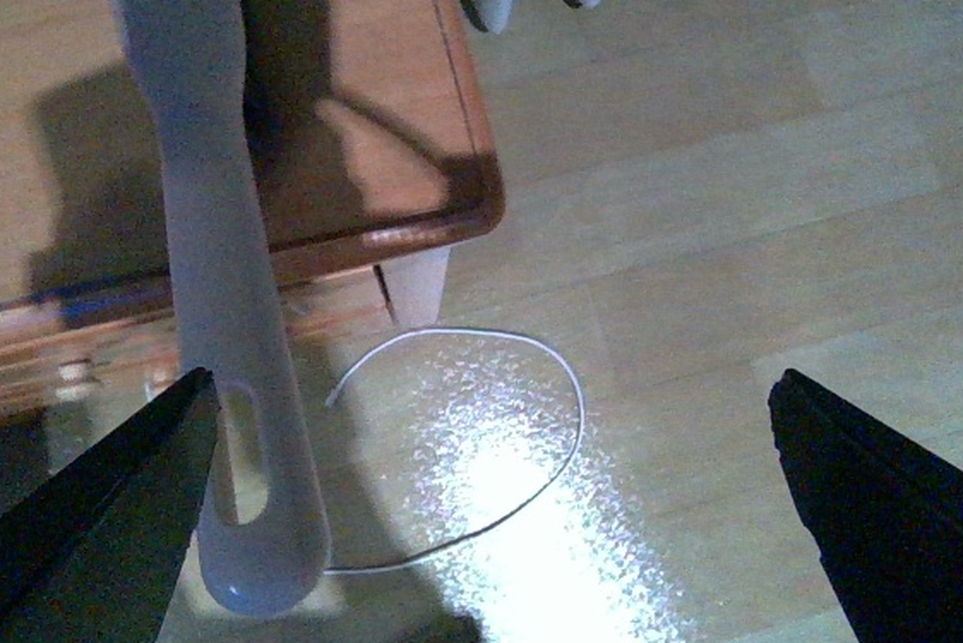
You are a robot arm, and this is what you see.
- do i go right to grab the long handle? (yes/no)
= no
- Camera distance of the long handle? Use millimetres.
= 167
